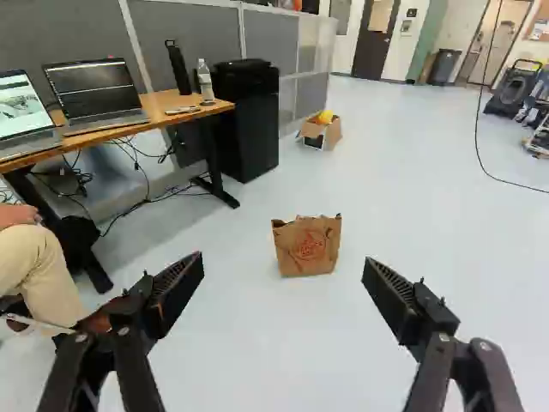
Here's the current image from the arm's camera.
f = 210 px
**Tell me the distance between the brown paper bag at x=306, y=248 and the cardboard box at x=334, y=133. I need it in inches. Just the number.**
71.6

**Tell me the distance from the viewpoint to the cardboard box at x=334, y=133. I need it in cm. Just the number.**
239.9

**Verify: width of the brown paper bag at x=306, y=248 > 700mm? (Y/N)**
N

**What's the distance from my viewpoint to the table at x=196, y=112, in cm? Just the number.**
99.4

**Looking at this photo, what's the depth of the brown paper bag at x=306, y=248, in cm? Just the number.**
105.6

